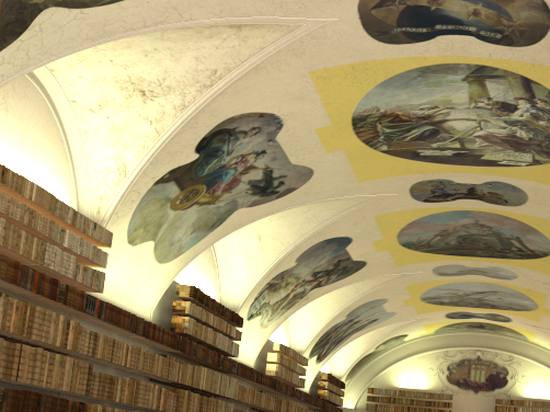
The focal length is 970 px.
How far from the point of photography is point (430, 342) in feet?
127

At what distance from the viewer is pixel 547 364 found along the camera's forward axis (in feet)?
123

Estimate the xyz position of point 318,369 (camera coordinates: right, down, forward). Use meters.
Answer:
(1.46, 5.58, 32.84)

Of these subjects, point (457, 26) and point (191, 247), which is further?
point (191, 247)

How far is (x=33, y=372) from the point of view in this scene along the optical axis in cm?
1247

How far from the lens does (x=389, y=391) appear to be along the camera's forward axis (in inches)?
1481

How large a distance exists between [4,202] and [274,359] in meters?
15.0

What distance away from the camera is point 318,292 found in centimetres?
2587

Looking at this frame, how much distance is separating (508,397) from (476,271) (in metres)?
12.1

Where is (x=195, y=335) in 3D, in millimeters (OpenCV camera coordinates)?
(-1526, 2501, 18741)

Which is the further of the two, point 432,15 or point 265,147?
point 265,147

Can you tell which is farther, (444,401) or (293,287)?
(444,401)

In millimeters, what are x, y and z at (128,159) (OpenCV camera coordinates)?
(-2133, -665, 14675)

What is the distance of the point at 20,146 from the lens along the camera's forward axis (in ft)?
43.8

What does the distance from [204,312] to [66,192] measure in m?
5.35

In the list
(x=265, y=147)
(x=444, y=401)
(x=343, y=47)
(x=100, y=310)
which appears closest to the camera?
(x=343, y=47)

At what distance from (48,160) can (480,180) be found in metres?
8.67

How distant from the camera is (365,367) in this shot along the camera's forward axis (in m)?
38.8

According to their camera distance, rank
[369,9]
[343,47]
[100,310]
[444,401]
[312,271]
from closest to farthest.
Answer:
1. [369,9]
2. [343,47]
3. [100,310]
4. [312,271]
5. [444,401]

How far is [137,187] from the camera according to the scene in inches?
592

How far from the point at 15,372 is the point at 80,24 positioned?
4.19 metres

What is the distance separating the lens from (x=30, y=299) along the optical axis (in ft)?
44.9

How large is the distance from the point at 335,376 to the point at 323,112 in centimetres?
2320
